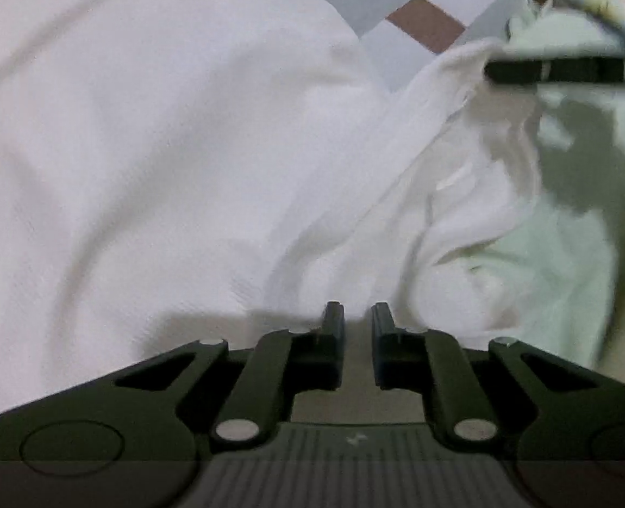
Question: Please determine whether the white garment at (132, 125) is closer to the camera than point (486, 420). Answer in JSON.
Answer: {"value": false}

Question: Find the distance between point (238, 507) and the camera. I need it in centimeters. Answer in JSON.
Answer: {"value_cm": 4.9}

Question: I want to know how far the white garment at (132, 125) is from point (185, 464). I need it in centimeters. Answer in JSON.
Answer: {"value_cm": 18.5}

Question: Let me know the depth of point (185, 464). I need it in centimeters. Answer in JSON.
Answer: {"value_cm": 5.7}

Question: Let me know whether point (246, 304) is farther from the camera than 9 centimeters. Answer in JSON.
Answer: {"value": true}

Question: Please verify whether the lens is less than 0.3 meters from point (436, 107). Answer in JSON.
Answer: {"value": true}

